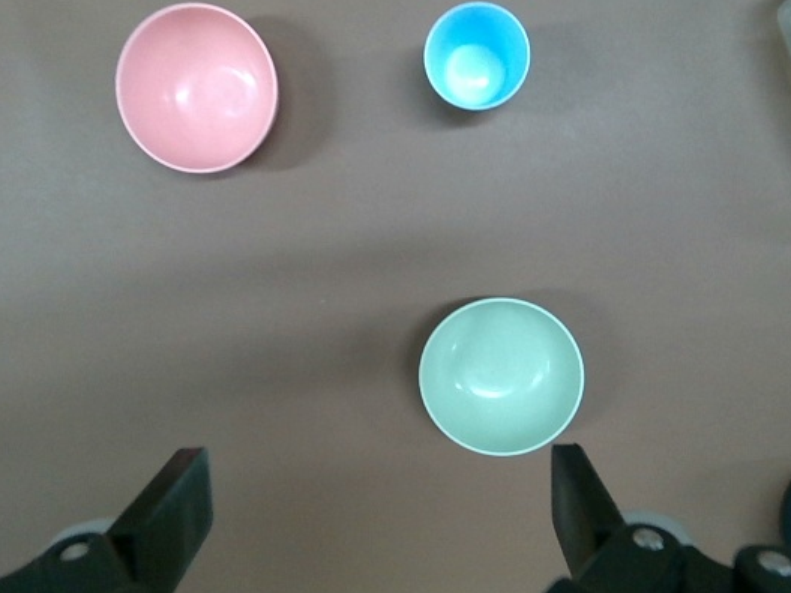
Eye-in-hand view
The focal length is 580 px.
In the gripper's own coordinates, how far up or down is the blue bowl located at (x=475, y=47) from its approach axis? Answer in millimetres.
up by 185 mm
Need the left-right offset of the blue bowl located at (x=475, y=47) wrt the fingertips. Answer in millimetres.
right by 60 mm
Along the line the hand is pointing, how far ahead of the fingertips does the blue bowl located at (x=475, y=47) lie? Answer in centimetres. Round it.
35 cm
